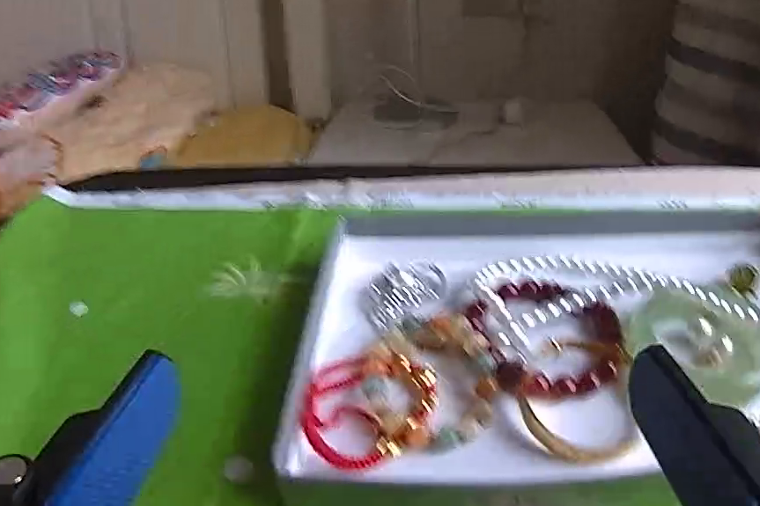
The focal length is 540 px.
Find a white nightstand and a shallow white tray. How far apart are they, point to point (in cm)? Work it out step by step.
White nightstand: at (571, 134), depth ≈ 86.9 cm
Shallow white tray: at (463, 495), depth ≈ 15.3 cm
Offset in the image plane ≈ 33.2 cm
Depth offset = 86.9 - 15.3 = 71.6 cm
Distance = √(offset in the image plane² + depth offset²) = √(33.2² + 71.6²) = 78.9 cm
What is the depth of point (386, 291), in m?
0.271
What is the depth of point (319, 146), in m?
0.869
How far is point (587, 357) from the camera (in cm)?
22.9
